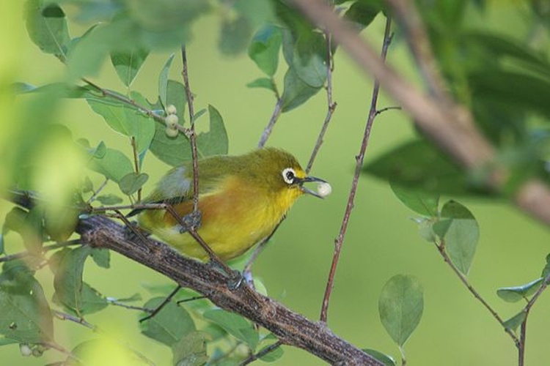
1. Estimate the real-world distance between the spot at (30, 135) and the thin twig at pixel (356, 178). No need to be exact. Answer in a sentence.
The distance is about 25 cm.
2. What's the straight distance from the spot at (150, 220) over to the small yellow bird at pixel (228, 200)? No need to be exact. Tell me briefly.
Estimated: 6 cm.
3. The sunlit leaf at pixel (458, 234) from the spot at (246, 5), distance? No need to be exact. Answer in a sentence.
That's roughly 23 cm.
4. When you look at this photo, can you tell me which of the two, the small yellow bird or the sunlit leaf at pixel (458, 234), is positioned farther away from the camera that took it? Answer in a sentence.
It's the small yellow bird.
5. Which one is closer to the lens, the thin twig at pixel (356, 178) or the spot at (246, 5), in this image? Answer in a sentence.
The spot at (246, 5) is nearer the lens.
